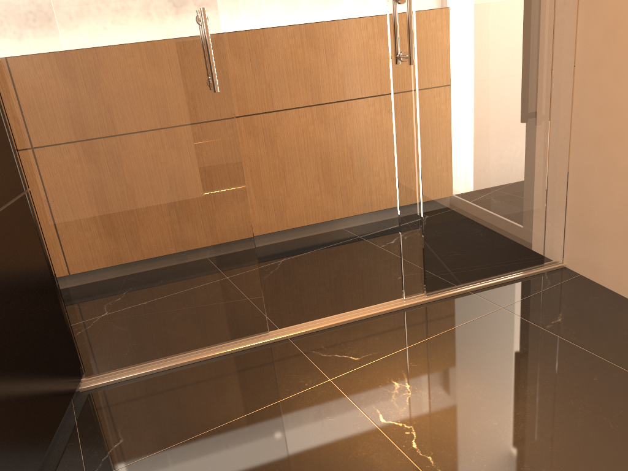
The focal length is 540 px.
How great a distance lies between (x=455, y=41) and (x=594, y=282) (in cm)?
147

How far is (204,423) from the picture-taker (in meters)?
2.16

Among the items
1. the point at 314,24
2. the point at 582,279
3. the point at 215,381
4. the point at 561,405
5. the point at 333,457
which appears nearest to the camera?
the point at 333,457

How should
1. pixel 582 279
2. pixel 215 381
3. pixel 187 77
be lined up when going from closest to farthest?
pixel 187 77 < pixel 215 381 < pixel 582 279

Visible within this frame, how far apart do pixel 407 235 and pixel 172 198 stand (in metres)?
1.17

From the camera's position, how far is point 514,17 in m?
2.53

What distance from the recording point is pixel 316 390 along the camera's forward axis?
89.8 inches

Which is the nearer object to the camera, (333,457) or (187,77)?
(333,457)

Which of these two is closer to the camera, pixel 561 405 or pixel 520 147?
pixel 561 405

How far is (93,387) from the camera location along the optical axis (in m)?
2.47

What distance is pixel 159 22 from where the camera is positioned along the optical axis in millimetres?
2123

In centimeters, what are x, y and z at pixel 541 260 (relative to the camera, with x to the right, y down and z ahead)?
(127, 14, 304)

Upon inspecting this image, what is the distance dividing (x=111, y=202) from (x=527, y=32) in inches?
81.0

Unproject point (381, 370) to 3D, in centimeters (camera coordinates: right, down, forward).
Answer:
(29, 59, 236)

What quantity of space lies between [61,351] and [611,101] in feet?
8.89

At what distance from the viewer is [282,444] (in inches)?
79.0

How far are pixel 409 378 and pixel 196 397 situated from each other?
91 cm

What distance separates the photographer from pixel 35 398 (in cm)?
200

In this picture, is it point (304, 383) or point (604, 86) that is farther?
point (604, 86)

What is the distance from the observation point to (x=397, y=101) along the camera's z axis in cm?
252

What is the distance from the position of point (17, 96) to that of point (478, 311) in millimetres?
2256

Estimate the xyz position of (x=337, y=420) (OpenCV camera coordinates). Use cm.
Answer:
(9, 71, 210)

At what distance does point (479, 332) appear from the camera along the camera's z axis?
2562 mm
